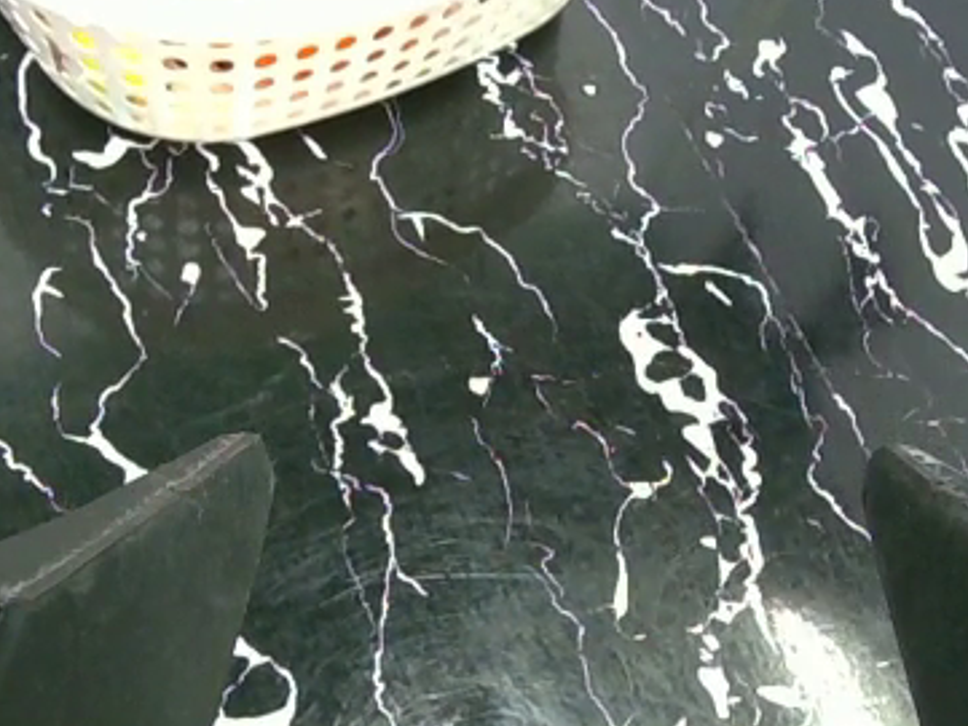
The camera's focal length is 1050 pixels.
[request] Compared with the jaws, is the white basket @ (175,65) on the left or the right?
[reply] left
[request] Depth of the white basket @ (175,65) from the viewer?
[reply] 26.3cm
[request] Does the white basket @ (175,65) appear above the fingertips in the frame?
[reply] yes
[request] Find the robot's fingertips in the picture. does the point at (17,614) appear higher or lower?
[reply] lower
